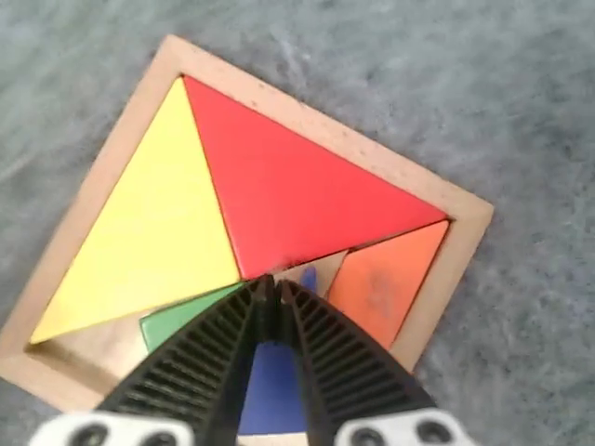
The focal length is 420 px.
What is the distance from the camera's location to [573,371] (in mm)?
142

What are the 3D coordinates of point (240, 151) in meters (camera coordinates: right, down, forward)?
(-0.017, -0.021, 0.136)

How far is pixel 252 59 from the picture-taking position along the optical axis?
0.146m

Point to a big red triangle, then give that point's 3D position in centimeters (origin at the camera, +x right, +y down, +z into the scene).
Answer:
[297, 186], at (0.2, -1.0, 13.6)

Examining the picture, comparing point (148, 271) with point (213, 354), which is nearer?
point (213, 354)

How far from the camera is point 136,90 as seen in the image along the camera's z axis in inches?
5.43

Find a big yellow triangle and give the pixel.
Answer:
(150, 242)

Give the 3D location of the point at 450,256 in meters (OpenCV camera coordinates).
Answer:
(0.051, 0.012, 0.136)

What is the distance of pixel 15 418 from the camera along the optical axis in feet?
0.472

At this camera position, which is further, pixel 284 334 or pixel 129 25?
pixel 129 25

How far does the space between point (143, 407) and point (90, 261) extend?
71 millimetres

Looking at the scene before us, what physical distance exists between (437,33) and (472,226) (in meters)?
0.067

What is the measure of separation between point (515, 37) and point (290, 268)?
0.362ft

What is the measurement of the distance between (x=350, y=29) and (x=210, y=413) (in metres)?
0.127

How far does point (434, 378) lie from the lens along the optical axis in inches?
5.60

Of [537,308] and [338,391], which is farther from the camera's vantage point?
[537,308]

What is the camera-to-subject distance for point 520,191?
14.4cm

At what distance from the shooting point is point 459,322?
143 mm

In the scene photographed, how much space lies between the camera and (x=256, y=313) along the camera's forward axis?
11.3cm
